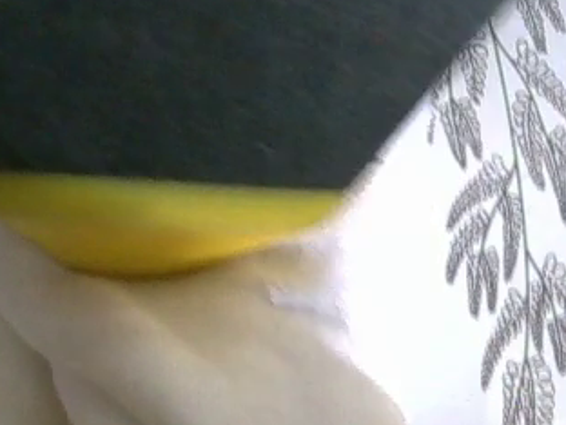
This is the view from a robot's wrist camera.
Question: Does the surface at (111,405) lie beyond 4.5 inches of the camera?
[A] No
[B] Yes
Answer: A

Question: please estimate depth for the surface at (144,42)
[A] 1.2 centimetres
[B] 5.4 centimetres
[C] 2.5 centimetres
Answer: B

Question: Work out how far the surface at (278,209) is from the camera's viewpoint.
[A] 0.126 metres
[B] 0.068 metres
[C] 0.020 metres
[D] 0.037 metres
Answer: B

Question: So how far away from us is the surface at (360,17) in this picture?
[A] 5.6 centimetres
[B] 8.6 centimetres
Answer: A

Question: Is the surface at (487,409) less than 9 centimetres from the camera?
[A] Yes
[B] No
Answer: B

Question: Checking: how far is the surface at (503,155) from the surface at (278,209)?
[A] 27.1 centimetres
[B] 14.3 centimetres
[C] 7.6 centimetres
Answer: C

